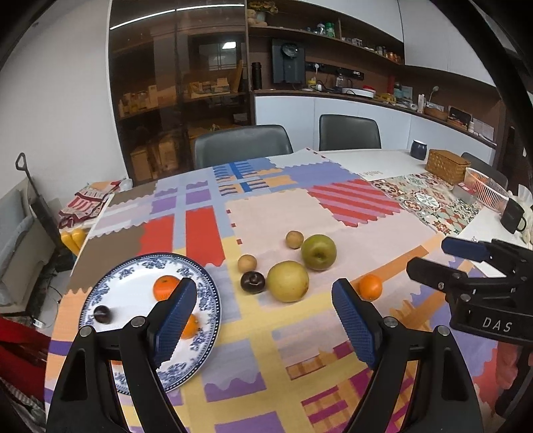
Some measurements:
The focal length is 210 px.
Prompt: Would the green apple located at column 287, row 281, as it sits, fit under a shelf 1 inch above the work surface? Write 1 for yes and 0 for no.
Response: 0

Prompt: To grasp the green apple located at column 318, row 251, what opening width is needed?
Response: The green apple located at column 318, row 251: about 1.8 inches.

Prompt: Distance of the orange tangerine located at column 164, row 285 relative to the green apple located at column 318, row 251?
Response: Looks like 7.7 inches.

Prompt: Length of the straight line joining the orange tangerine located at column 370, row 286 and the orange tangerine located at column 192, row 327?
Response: Approximately 8.2 inches.

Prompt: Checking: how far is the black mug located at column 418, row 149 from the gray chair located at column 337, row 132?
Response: Around 16.9 inches.

